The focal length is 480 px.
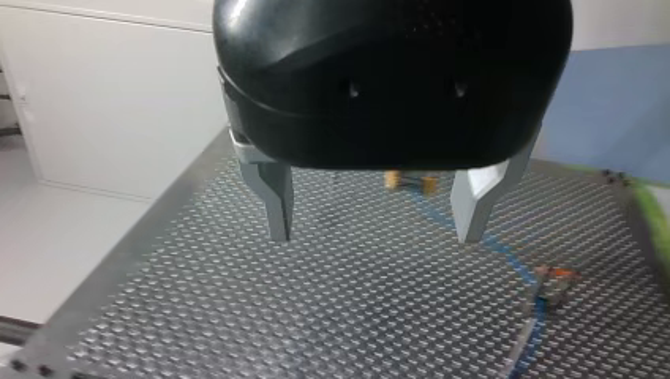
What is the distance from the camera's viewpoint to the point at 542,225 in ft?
2.639

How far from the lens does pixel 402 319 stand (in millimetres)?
604

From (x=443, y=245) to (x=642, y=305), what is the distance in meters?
0.279

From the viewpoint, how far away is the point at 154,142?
1.726 meters

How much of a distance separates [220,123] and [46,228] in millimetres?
745

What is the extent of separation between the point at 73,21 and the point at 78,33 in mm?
39

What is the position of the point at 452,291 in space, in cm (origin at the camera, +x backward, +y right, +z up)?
(-65.5, 15.3, -11.9)

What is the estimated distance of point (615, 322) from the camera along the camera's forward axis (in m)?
0.633

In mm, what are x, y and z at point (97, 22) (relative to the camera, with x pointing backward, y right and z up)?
(-1502, -758, 567)

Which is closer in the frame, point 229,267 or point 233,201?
point 229,267

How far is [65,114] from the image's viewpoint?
5.653 ft

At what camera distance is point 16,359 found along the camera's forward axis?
1.666ft

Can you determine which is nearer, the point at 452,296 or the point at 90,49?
the point at 452,296

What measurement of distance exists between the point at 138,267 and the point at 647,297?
703 millimetres

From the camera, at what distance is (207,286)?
0.623 meters

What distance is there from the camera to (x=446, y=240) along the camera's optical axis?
0.744 metres

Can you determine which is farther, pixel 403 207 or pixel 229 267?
pixel 403 207
